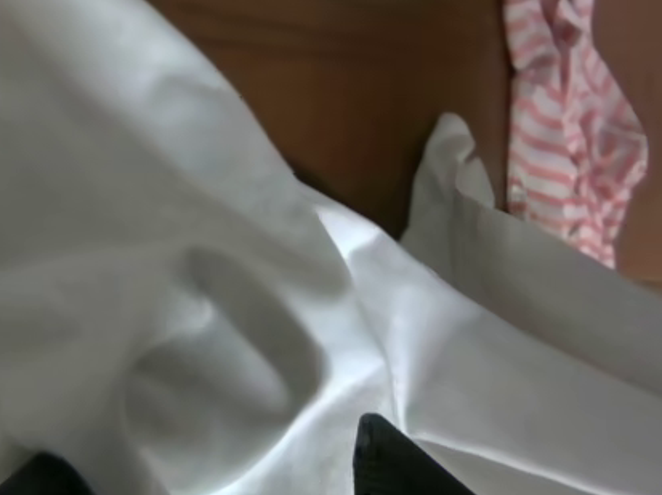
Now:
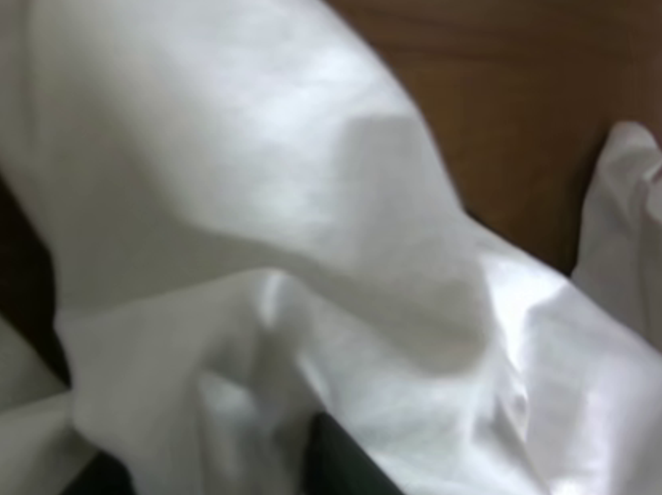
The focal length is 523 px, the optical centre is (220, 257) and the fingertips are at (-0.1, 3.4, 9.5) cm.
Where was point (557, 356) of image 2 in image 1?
[372, 289]
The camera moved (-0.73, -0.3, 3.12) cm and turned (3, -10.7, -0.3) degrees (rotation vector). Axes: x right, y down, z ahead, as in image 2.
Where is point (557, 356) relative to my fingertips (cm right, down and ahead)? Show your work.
In image 1: (372, 289)
Lens distortion: small
Corrected for the turn = (372, 289) rotated by (-3, 10.7, 0.3) degrees = (486, 321)
Parallax in x = 486 - 557 = -71 px
Pixels from centre = 486 - 220 = 266 px
Depth = (focal length * move right - pixels from centre * move ahead) / parallax = (523 * (-0.73) - 266 * 3.12) / (-71) = (-381.79 - 829.92) / (-71) = -1211.71 / (-71) = 17.1 cm
Right of the camera: about 11.2 cm
Down from the camera: about 3.3 cm
From the fingertips = (right, down, depth) - fingertips = (11.2, 3.3, 17.1) - (-0.1, 3.4, 9.5) = (11.3, -0.1, 7.6) cm
Would the fingertips close on that exact spot? no
